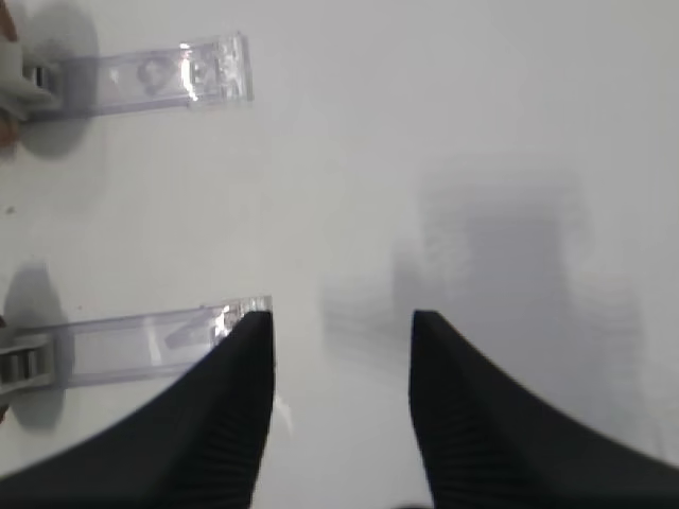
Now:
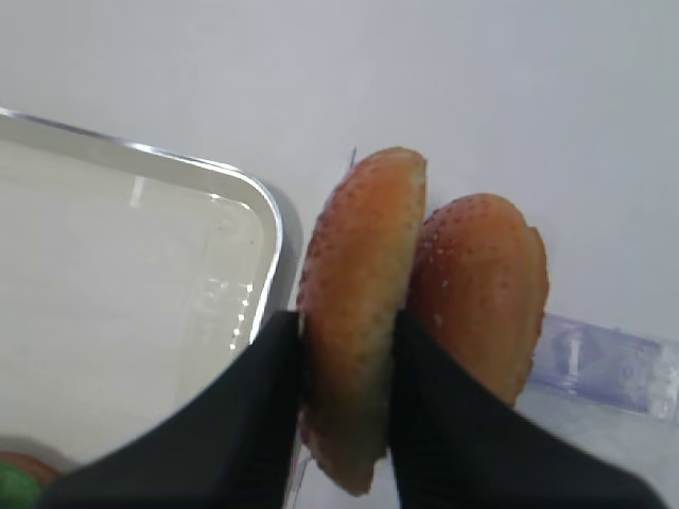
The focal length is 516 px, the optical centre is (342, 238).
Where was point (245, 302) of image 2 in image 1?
out of view
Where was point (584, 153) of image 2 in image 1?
out of view
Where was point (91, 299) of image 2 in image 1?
out of view
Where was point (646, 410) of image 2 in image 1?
[222, 101]
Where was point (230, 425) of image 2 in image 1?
on the gripper
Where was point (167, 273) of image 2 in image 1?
out of view
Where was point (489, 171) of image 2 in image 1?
out of view
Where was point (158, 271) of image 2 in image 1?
out of view
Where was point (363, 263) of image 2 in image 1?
out of view
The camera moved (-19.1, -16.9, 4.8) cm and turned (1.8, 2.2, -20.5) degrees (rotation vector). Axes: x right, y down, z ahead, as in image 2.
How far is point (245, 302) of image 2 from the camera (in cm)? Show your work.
Same point in image 1: out of view, so can't triangulate
Depth ≈ 24.3 cm
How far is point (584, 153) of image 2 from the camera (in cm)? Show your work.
Same point in image 1: out of view, so can't triangulate
Depth ≈ 25.5 cm
